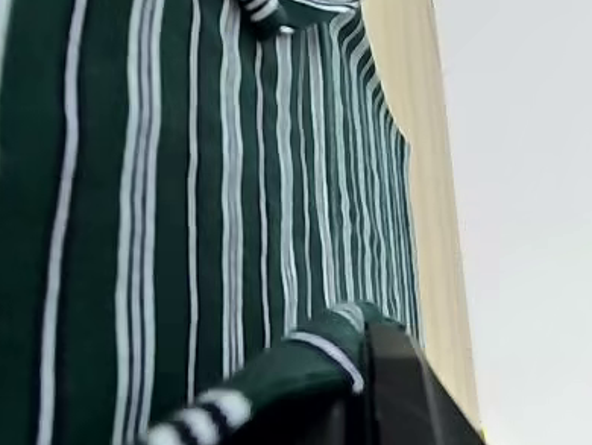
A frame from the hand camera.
[request] Point (143, 73) or point (117, 269), farther from camera?
a) point (117, 269)
b) point (143, 73)
[reply] b
[request] What is the depth value of point (8, 52)?
a) 108 mm
b) 193 mm
[reply] a
[request] Length of the straight line joining point (337, 400) and point (428, 391), in millimetres?
[reply] 14 mm
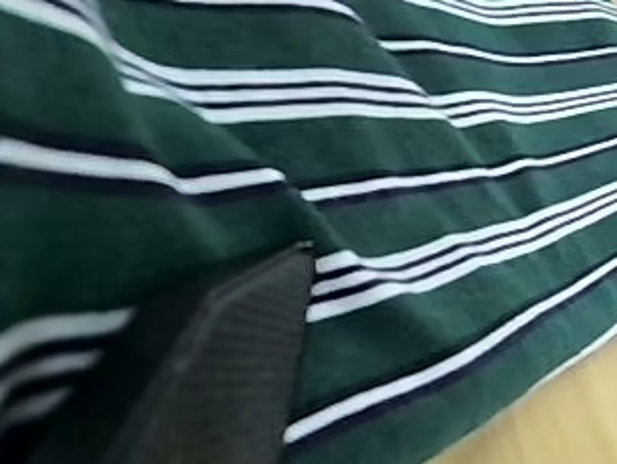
[request] Point (474, 179) or point (567, 225), farther from camera?
a) point (474, 179)
b) point (567, 225)
[reply] b
[request] What is the depth value of point (231, 75)?
a) 262 mm
b) 122 mm
c) 1201 mm
d) 561 mm
[reply] b
[request] Length of the straight line joining point (539, 219) and point (263, 260)?
a) 187 mm
b) 114 mm
[reply] b
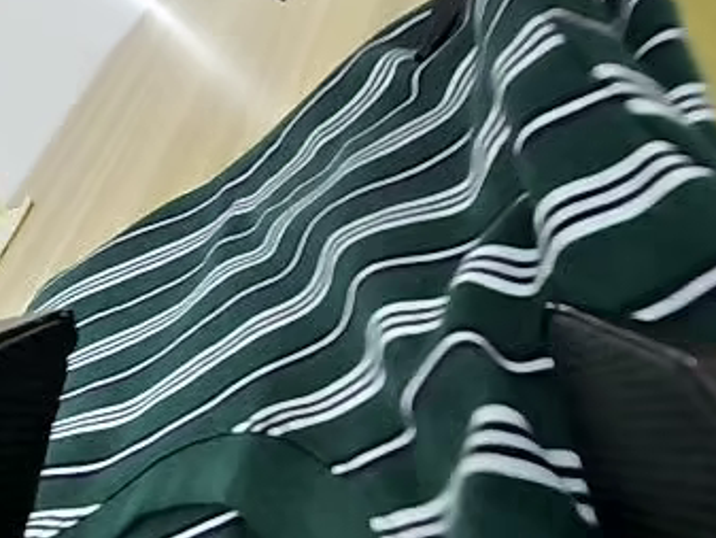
[request] Point (251, 283) or the striped cloth at pixel (451, 337), farther from camera?
a) point (251, 283)
b) the striped cloth at pixel (451, 337)
[reply] a
[request] What is the depth value of point (317, 334)?
a) 205 mm
b) 437 mm
c) 96 mm
d) 45 mm
[reply] a
[request] Length of the straight line joining point (317, 334) and the striped cloth at pixel (451, 337)?
a) 40 mm
b) 80 mm
c) 20 mm
d) 10 mm
[reply] b
